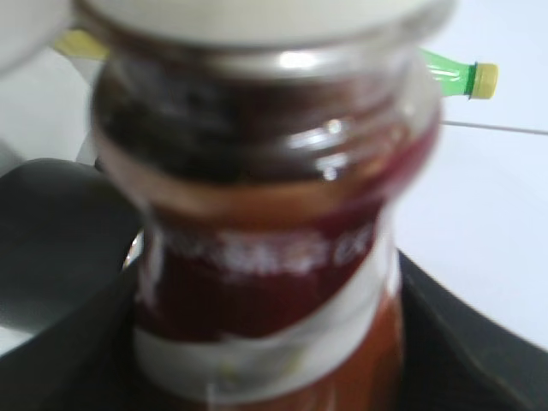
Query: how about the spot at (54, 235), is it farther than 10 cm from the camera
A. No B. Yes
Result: B
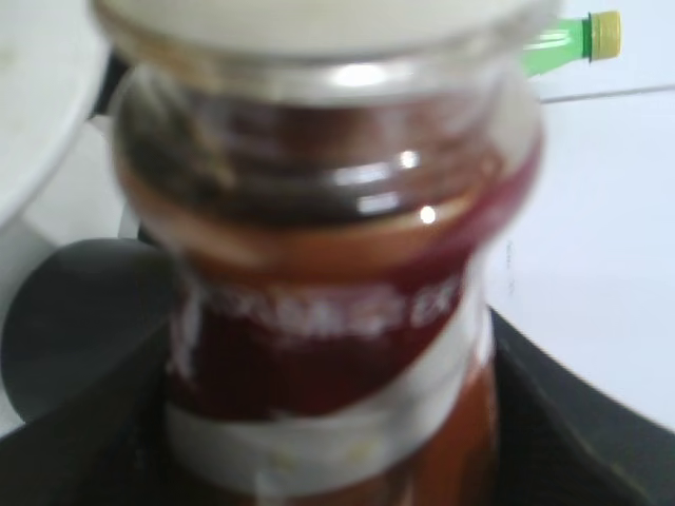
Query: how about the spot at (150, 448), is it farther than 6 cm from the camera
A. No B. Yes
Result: B
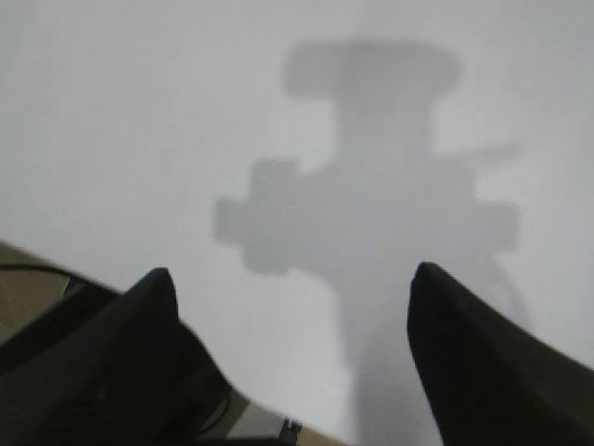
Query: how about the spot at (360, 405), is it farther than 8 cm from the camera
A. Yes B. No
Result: A
